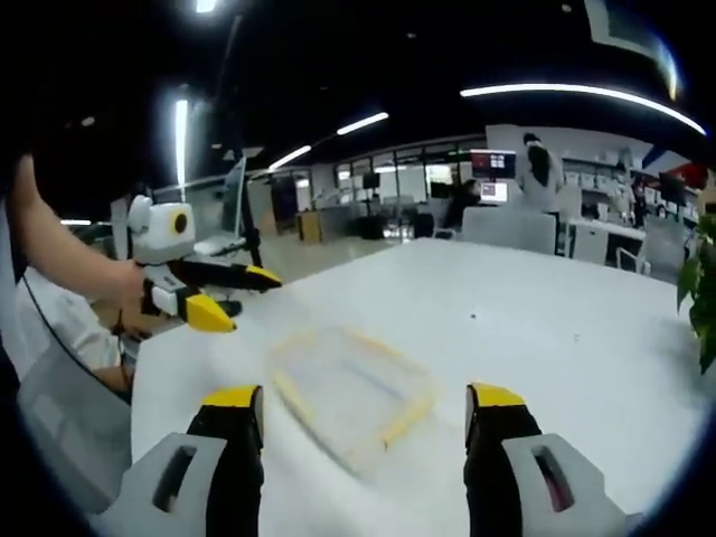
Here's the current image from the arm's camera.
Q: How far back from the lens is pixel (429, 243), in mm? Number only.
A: 1013
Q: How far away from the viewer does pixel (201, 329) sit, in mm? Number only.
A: 160
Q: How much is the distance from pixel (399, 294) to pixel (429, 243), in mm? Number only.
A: 548
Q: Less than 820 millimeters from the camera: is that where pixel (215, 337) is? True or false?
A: true
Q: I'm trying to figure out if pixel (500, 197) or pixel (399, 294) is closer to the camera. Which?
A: pixel (399, 294)
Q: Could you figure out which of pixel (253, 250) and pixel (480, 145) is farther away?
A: pixel (480, 145)
